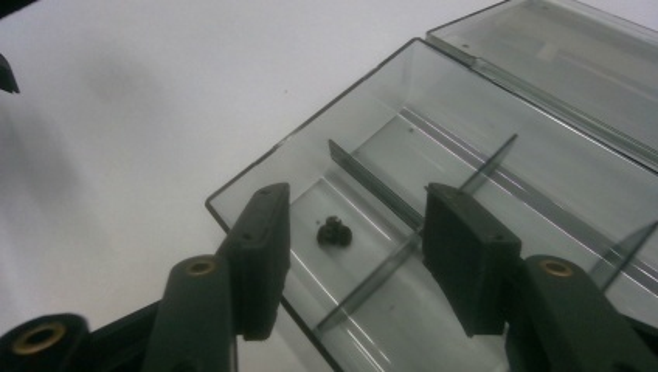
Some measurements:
Q: Estimate how far the spot at pixel x=435, y=310 lies from the spot at pixel x=540, y=171 in the physical scene. Use a full sentence.
A: The vector from the spot at pixel x=540, y=171 to the spot at pixel x=435, y=310 has a length of 9 cm.
Q: Estimate how far the spot at pixel x=173, y=183 lies from the spot at pixel x=466, y=287 in the physical scene. Use a full sentence.
A: The vector from the spot at pixel x=466, y=287 to the spot at pixel x=173, y=183 has a length of 17 cm.
Q: Estimate how far the spot at pixel x=295, y=324 lies from the spot at pixel x=523, y=179 in the physical scene. Use a full sentence.
A: The vector from the spot at pixel x=523, y=179 to the spot at pixel x=295, y=324 has a length of 13 cm.
